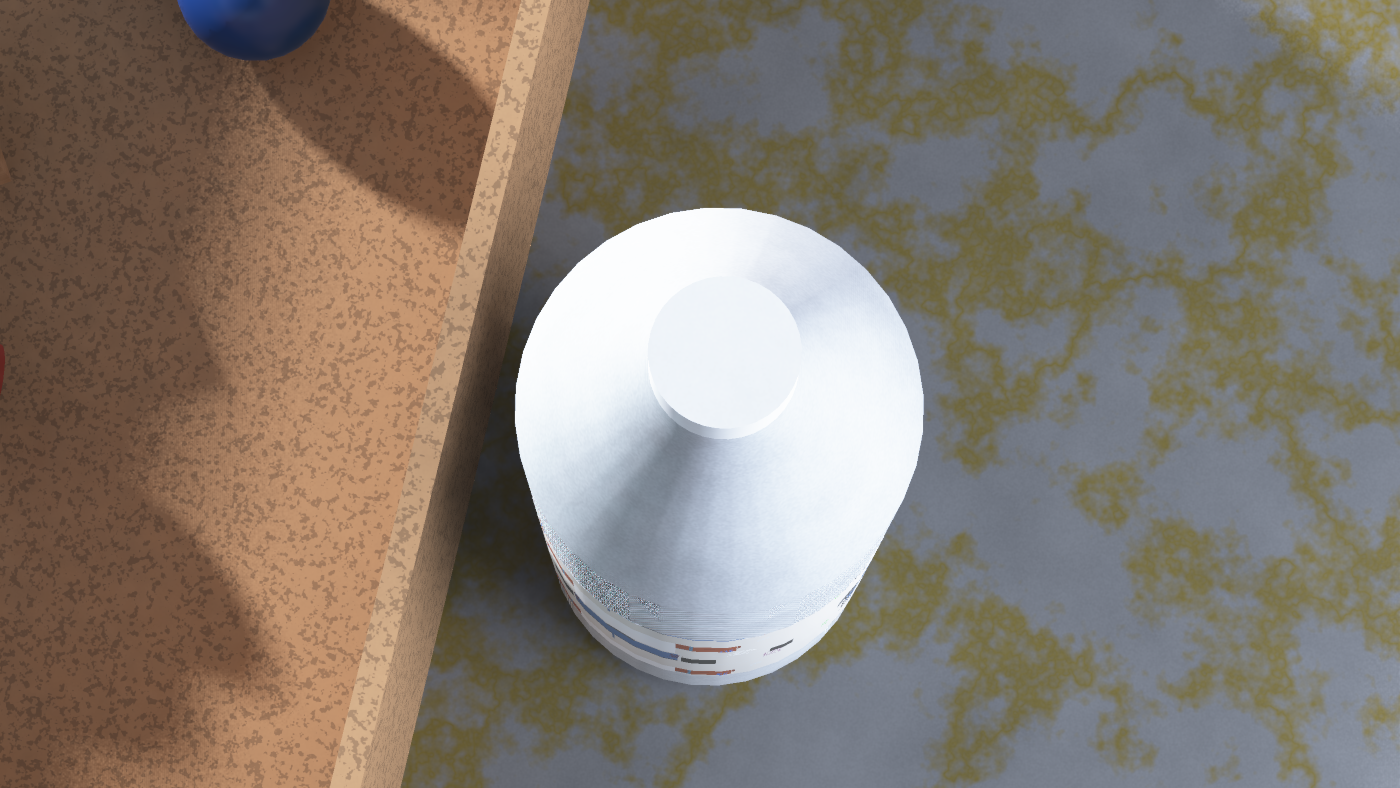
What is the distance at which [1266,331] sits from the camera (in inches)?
41.24

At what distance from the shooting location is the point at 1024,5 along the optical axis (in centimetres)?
106.0

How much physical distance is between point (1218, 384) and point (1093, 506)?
0.049 metres

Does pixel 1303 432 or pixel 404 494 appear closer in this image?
pixel 404 494

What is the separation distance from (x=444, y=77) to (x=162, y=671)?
0.183m

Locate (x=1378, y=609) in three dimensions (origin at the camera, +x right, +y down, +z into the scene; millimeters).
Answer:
(187, 59, 1036)

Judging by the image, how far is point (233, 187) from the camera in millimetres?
1048

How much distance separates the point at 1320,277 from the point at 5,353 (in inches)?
14.41

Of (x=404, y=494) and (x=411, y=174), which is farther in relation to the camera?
(x=411, y=174)

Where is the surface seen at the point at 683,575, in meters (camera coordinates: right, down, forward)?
(-0.003, 0.038, 0.792)

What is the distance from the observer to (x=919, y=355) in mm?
1046

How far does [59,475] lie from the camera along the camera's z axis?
40.78 inches

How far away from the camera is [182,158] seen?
3.441 feet

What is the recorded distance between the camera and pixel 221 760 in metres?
1.025

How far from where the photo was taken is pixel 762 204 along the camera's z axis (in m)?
1.051

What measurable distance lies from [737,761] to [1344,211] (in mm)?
229
